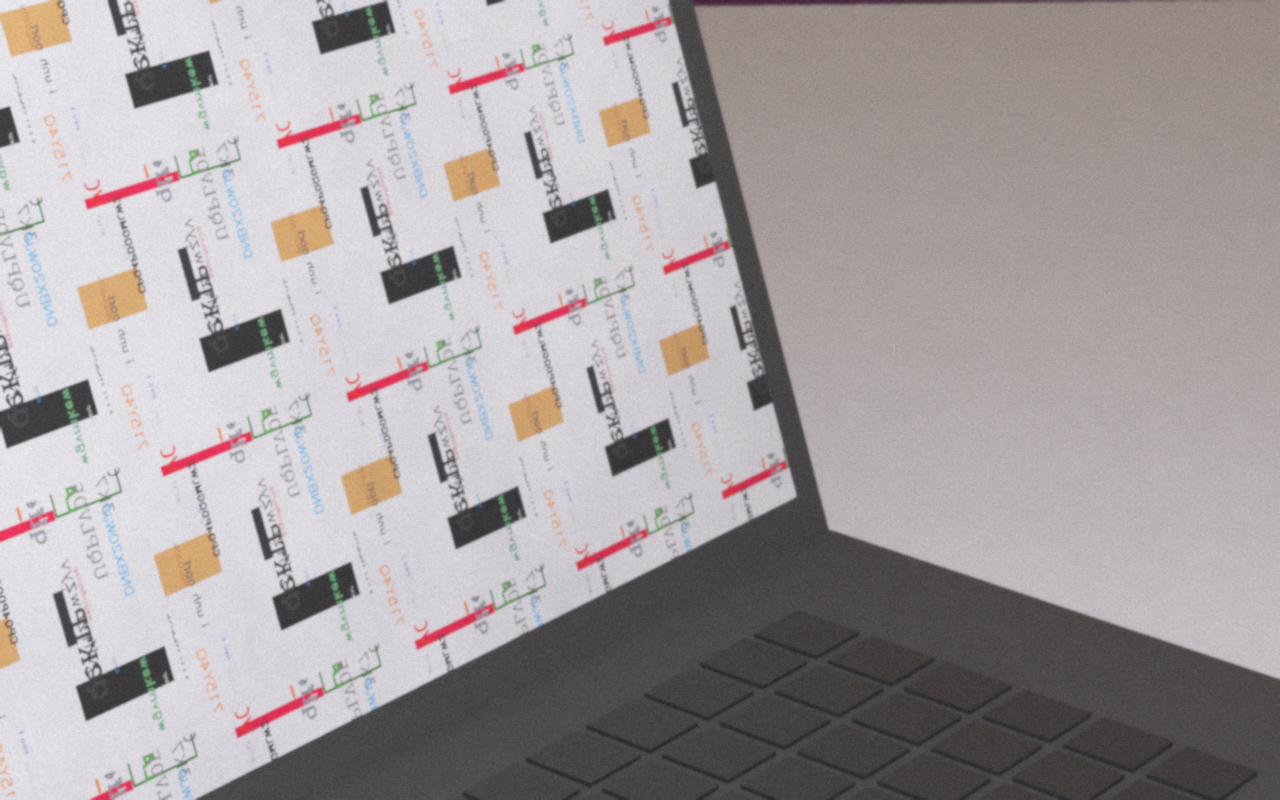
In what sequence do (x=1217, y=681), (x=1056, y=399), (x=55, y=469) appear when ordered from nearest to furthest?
(x=55, y=469) < (x=1217, y=681) < (x=1056, y=399)

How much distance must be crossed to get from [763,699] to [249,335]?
0.131 meters

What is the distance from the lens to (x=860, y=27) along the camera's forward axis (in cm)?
124.5

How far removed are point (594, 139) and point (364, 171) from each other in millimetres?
71

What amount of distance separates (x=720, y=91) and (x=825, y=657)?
451 mm

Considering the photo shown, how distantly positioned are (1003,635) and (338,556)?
0.500 feet

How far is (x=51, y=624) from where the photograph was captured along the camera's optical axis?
63.5 cm

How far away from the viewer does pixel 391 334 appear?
707 millimetres

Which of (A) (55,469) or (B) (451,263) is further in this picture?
(B) (451,263)

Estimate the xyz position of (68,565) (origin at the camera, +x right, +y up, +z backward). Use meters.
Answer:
(-0.103, -0.030, -0.639)

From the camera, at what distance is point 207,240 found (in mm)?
673

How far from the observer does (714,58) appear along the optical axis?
1.202m

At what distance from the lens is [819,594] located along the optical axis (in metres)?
0.772

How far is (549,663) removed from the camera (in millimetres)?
733

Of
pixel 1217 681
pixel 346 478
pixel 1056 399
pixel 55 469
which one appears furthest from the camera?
pixel 1056 399

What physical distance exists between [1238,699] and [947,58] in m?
0.513

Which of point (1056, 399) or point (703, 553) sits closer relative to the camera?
point (703, 553)

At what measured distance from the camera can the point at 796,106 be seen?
3.784ft

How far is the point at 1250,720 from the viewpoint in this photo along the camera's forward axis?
723 millimetres

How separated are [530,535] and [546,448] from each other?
0.063ft

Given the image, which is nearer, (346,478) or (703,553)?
(346,478)

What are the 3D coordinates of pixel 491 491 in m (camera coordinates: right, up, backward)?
(-0.030, -0.019, -0.724)

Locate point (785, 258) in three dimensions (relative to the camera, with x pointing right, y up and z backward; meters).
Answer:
(0.041, 0.040, -1.014)
